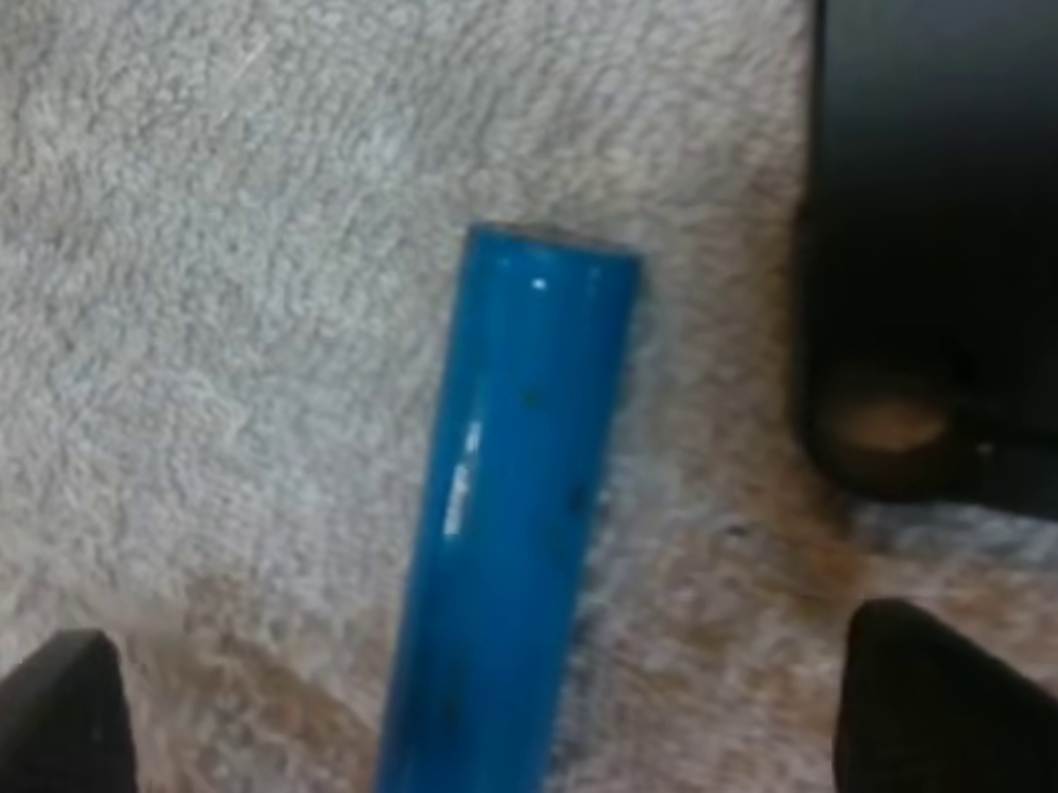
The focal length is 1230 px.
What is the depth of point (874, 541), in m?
0.126
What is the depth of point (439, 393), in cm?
13.6
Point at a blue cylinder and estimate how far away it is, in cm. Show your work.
Location: (543, 302)
Edge pixels: (424, 506), (587, 536)
Span in pixels = sqrt((587 - 424)**2 + (536 - 506)**2) = 166 px
True span ~ 1.7 cm
Depth = focal length * true span / span in pixels = 1230 * 1.7 / 166 = 12.6 cm
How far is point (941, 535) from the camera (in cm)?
12.4
